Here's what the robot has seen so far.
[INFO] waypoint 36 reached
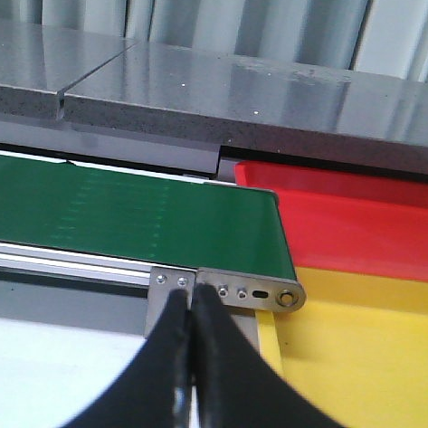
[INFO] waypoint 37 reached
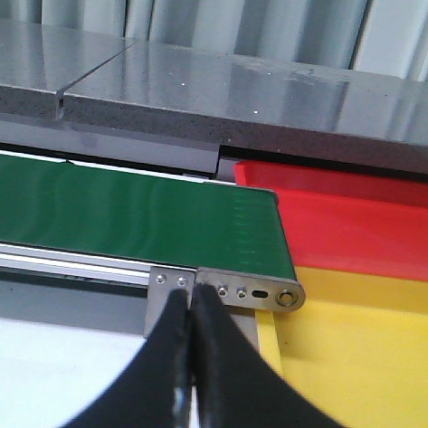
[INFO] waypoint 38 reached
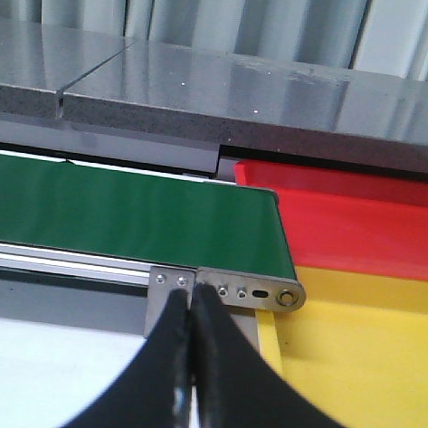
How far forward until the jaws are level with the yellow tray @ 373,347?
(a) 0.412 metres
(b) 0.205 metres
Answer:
b
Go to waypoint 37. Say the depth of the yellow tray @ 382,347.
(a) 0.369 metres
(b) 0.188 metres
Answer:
a
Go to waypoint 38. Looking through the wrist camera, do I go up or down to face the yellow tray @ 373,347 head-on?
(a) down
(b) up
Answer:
a
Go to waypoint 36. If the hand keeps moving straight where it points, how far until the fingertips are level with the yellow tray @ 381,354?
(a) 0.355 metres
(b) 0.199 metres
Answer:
b
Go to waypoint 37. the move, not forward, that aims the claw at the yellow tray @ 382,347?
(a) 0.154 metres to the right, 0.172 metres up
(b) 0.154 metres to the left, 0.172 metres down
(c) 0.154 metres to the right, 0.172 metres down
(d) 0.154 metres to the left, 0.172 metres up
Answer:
c
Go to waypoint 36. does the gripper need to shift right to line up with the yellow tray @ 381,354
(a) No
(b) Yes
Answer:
b
